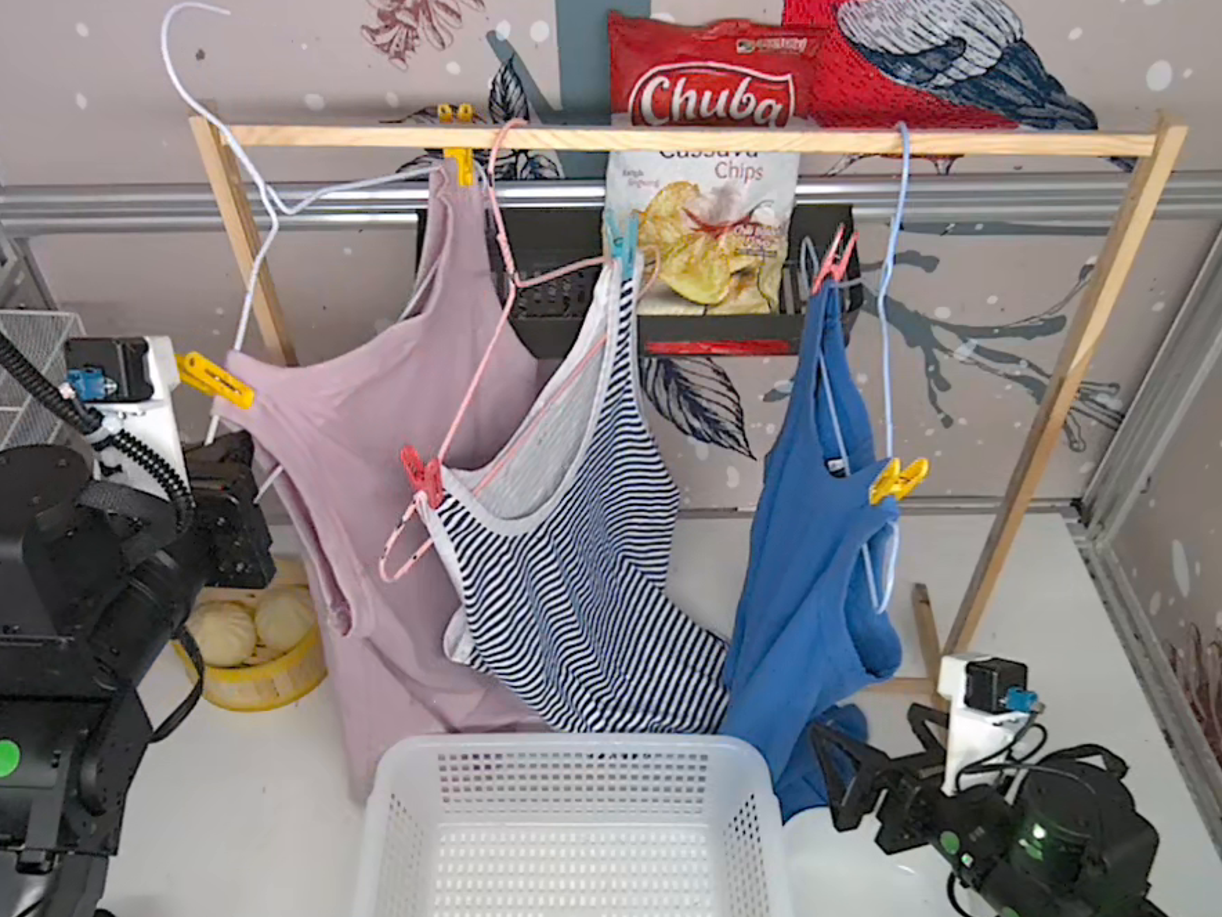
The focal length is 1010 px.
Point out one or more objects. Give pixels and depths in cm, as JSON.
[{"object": "yellow clothespin on blue top", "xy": [897, 482], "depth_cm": 63.6}, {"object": "red clothespin on blue top", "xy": [835, 263], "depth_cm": 79.9}]
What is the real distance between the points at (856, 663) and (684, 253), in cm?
39.2
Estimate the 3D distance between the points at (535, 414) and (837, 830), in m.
0.390
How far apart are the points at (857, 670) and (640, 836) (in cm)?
29.6
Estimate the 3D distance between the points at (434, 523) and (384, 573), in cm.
5.3
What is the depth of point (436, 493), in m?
0.684
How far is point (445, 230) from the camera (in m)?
0.737
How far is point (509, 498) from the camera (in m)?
0.815
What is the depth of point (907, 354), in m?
1.149
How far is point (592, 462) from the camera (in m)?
0.898
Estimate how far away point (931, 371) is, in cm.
117.0
